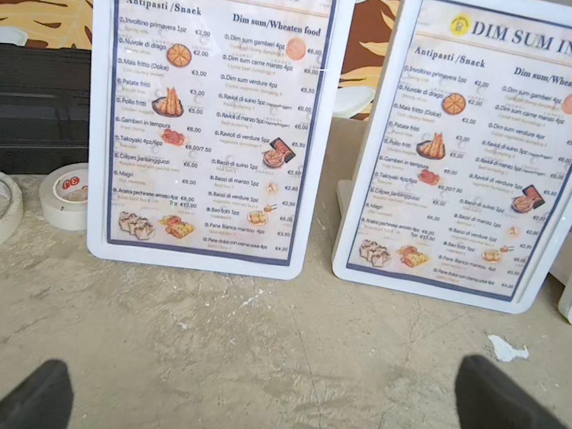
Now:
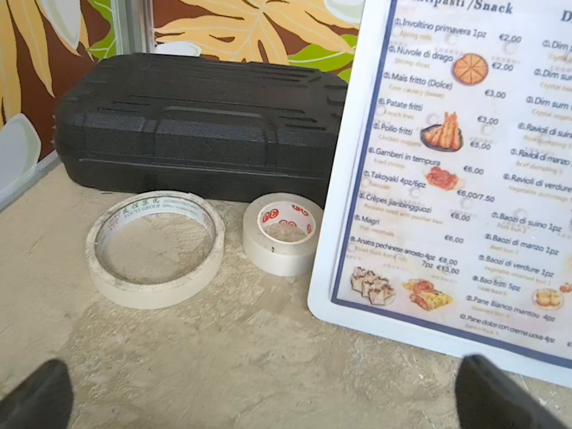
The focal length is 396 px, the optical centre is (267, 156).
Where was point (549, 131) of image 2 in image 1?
[238, 98]
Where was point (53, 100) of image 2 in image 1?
out of view
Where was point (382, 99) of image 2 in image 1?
[119, 79]
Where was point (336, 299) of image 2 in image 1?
[110, 239]
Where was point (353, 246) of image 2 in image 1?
[116, 195]
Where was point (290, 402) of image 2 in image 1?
[61, 319]
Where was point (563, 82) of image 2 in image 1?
[241, 63]
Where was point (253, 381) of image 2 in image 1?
[31, 309]
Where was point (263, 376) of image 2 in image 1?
[41, 305]
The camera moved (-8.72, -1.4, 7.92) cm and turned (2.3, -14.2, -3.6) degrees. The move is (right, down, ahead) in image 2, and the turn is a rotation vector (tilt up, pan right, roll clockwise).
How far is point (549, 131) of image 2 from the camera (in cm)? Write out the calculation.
Same point in image 1: (238, 98)
Lens distortion: small
Without the rotation = (238, 98) rotated by (-2.3, 14.2, 3.6) degrees = (340, 115)
Shift in x = 340 - 549 = -209 px
Pixels from centre = 340 - 267 = 73 px
Depth = (focal length * move right - pixels from centre * move ahead) / shift = (396 * (-8.72) - 73 * 7.92) / (-209) = (-3453.12 - 578.16) / (-209) = -4031.28 / (-209) = 19.3 cm
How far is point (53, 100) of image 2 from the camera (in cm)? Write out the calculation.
Same point in image 1: out of view, so can't triangulate
Depth by eye ≈ 42.3 cm
